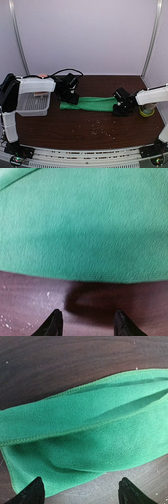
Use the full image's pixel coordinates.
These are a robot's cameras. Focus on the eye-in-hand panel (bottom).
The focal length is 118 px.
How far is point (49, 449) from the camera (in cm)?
13.3
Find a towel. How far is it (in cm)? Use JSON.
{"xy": [81, 430], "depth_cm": 13.2}
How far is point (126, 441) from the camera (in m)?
0.14
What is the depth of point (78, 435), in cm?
13.8
